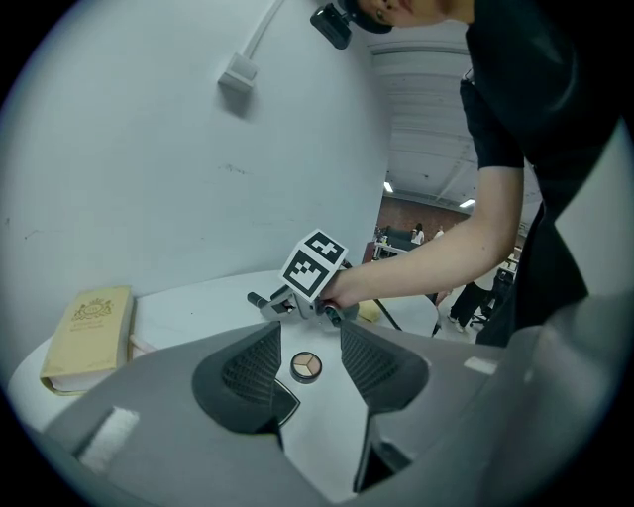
Q: Which one is deeper in the image, the eyeshadow compact at pixel <305, 367> or point <336, 198>?
A: point <336, 198>
Q: Depth to point <188, 296>, please. A rough figure will do. Spell it out.
A: twenty-nine centimetres
Q: Please give distance of point <370, 225> from the eyeshadow compact at pixel <305, 367>. A rough figure will do. Spell it out.
A: one hundred seventy-nine centimetres
Q: Could you work out the distance between point <302, 370> and point <250, 306>? A rough figure will do. Spell it out.
A: twenty centimetres
Q: If you measured from the camera, would point <250, 306> or point <381, 138> be closer?
A: point <250, 306>
Q: Work out how far point <302, 370> is from the camera's viewpoint. A rough figure will do. Spell it out.
A: nineteen centimetres
Q: Find the distance between point <370, 225> and the camera. A rough figure will do. Spell it out.
A: one hundred seventy-six centimetres
Q: What's the camera depth reading for point <314, 128>? A rough figure will do. Spell it out.
A: fifty-four centimetres
